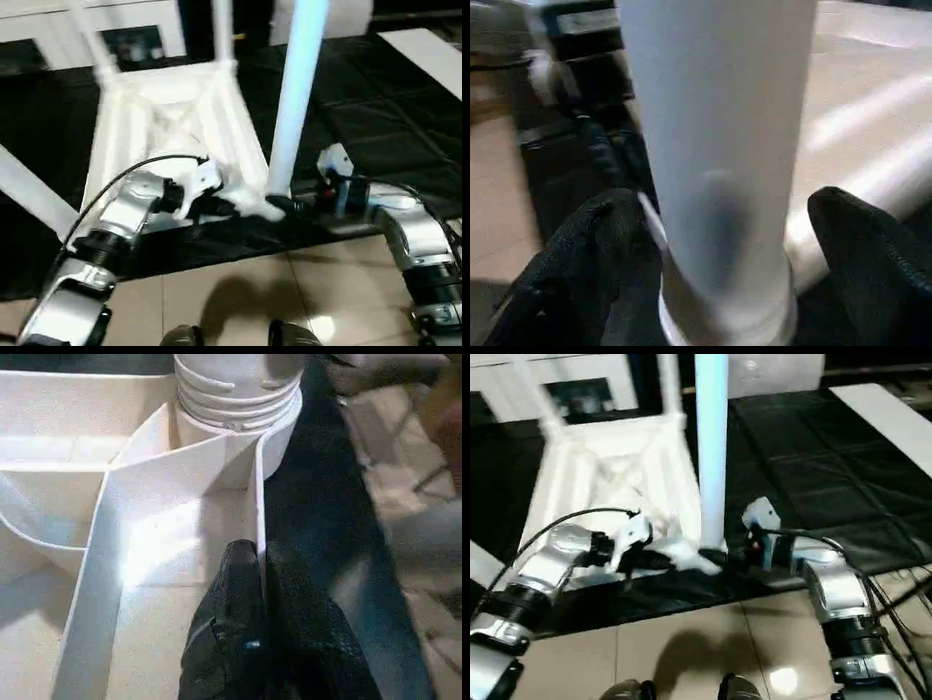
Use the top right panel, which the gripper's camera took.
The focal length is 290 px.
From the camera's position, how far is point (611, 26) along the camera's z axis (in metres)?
0.199

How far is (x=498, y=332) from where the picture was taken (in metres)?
0.053
